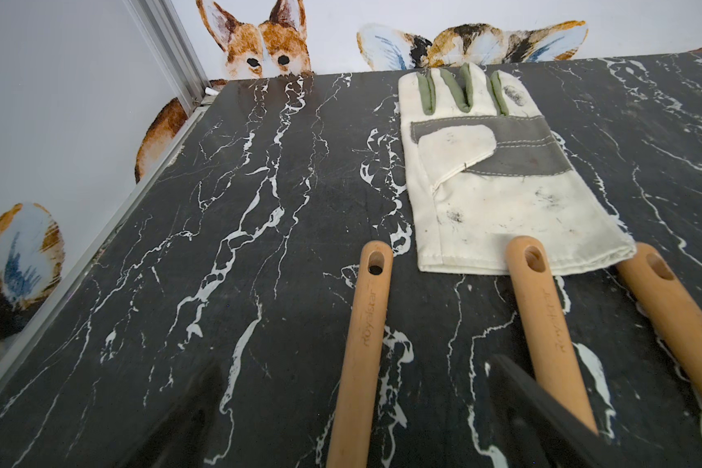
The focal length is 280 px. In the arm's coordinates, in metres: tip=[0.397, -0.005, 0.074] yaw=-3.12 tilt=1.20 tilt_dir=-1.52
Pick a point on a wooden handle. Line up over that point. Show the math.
Wooden handle: pixel (350, 438)
Spot straight below the gripper: (365, 400)
Offset right in the picture: about -0.007 m
Offset up in the picture: about -0.013 m
Picture right, in the arm's axes = (cos(yaw), sin(yaw)) = (cos(-3.12), sin(-3.12)) = (-1.000, -0.022)
Picture up, in the arm's axes = (-sin(yaw), cos(yaw)) = (0.022, -1.000)
Move = offset right * picture right + offset up * picture up = -0.007 * (-1.000, -0.022) + (-0.013) * (0.022, -1.000) = (0.007, 0.013) m
Goal = tip + move = (0.397, -0.005) + (0.007, 0.013) = (0.404, 0.008) m
Distance to move = sqrt(0.007^2 + 0.013^2) = 0.015 m
Already lined up (within 0.02 m)? 0.015 < 0.02, so yes
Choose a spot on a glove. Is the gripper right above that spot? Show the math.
Glove: pixel (495, 185)
Spot straight below the gripper: (365, 400)
Offset right in the picture: about 0.104 m
Offset up in the picture: about 0.134 m
Picture right, in the arm's axes = (cos(yaw), sin(yaw)) = (cos(-3.12), sin(-3.12)) = (-1.000, -0.022)
Picture up, in the arm's axes = (-sin(yaw), cos(yaw)) = (0.022, -1.000)
Move = offset right * picture right + offset up * picture up = 0.104 * (-1.000, -0.022) + 0.134 * (0.022, -1.000) = (-0.101, -0.136) m
Goal = tip + move = (0.397, -0.005) + (-0.101, -0.136) = (0.296, -0.141) m
Distance to move = sqrt((-0.101)^2 + (-0.136)^2) = 0.169 m
Lined up (within 0.02 m)? 0.169 >= 0.02, so no
